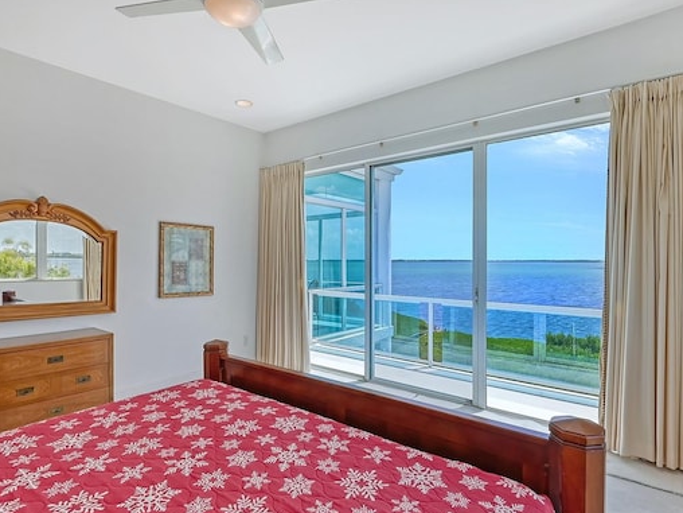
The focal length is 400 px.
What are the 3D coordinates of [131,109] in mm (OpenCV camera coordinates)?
(-1886, -1308, 3516)

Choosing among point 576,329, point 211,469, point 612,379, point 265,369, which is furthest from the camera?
point 576,329

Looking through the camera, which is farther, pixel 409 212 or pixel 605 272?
pixel 409 212

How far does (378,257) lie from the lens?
4091mm

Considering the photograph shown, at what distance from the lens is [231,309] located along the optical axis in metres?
4.39

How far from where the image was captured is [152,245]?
3.70 metres

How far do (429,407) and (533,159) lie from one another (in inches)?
96.4

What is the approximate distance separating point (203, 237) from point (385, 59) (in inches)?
94.9

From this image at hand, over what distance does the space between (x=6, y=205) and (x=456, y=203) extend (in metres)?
3.50

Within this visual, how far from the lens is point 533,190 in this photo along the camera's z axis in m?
3.31

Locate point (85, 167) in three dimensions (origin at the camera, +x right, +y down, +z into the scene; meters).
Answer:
(-2.12, -0.73, 3.22)

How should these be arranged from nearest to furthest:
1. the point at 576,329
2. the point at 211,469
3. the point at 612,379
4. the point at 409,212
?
the point at 211,469 → the point at 612,379 → the point at 576,329 → the point at 409,212

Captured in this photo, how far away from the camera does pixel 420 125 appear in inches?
140

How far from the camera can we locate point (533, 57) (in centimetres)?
302

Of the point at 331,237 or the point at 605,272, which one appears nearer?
the point at 605,272

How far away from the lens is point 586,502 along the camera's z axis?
3.88ft

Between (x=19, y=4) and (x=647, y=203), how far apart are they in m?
3.93

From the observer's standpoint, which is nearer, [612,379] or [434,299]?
[612,379]

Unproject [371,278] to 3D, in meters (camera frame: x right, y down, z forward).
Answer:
(0.29, 0.22, 4.05)

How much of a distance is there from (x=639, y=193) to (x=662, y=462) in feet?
5.25

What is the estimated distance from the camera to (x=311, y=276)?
4.65m

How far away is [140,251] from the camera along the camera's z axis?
11.8ft

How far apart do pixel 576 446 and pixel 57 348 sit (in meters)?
3.06
